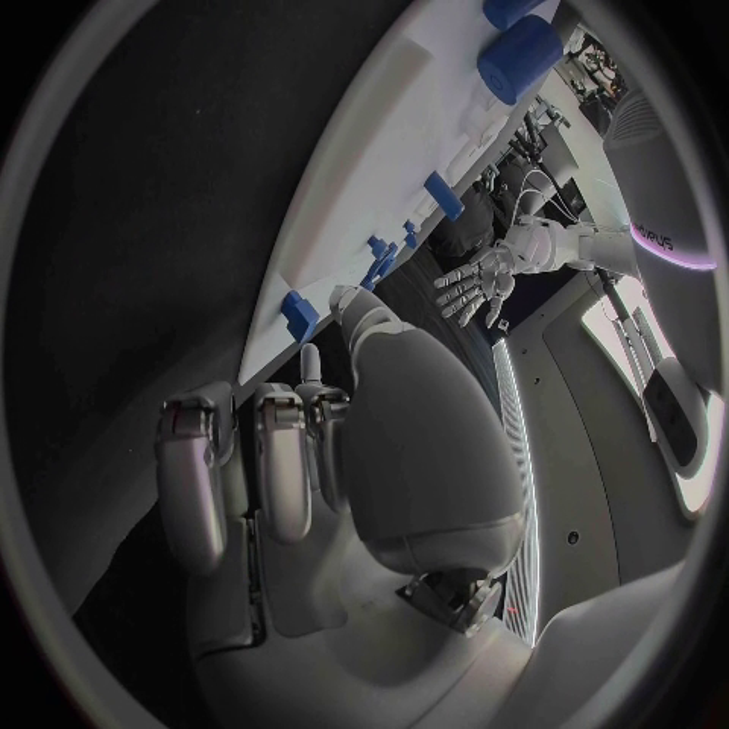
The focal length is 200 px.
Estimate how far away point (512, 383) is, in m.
2.10
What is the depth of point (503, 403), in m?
2.02
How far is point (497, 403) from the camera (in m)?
1.98
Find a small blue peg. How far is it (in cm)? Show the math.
Pixel: (298, 315)
Endpoints: (287, 327), (310, 304)
Size in the image = sqrt((310 - 287)^2 + (327 - 304)^2) = 33 px
Physical size ≈ 2.2 cm
Depth = focal length * physical size / size in the image = 200 * 2.2 / 33 = 13.3 cm
